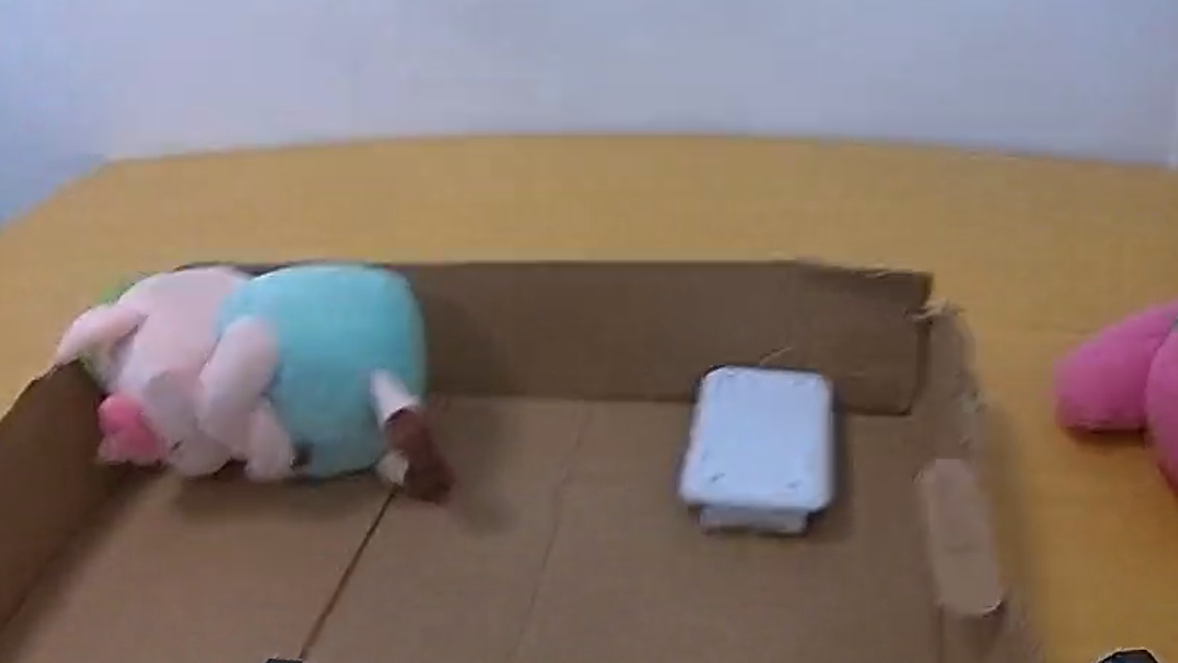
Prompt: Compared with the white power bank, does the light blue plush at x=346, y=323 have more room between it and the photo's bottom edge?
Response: yes

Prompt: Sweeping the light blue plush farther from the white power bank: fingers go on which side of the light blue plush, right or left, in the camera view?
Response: right

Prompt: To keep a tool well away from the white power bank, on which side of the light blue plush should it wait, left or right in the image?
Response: left

